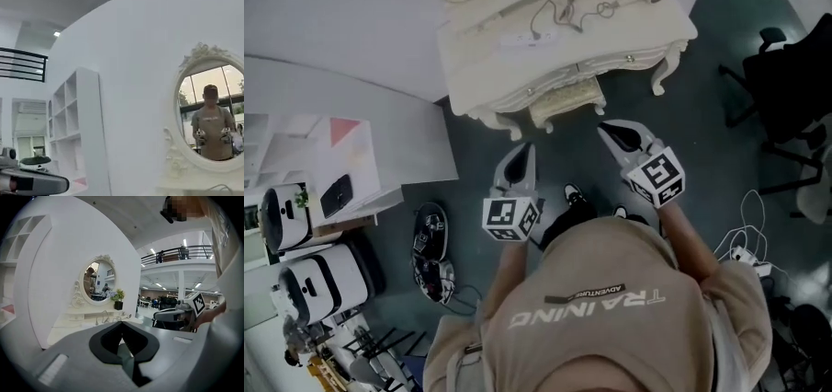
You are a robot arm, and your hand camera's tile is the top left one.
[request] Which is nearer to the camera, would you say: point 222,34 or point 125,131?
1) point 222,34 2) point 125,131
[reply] 1
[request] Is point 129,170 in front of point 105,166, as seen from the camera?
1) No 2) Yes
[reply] 2
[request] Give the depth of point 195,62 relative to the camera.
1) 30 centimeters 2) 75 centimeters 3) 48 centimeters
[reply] 2
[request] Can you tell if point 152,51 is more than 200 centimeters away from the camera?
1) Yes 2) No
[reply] 2
